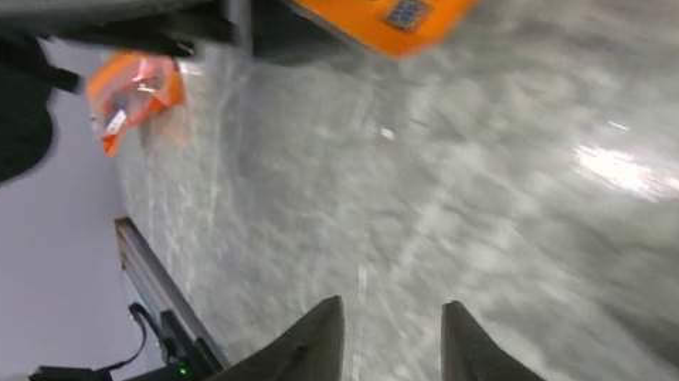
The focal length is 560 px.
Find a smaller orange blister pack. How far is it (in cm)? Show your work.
Location: (135, 85)
Endpoints: (106, 63), (148, 116)
Apparent span = sqrt((148 - 106)**2 + (116 - 63)**2) = 68 px
Actual span ~ 5.1 cm
Depth = focal length * actual span / apparent span = 560 * 5.1 / 68 = 42.0 cm
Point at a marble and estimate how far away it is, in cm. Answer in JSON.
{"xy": [614, 169], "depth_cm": 13.9}
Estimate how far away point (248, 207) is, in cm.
34.2
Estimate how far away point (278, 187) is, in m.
0.300
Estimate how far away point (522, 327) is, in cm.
17.8
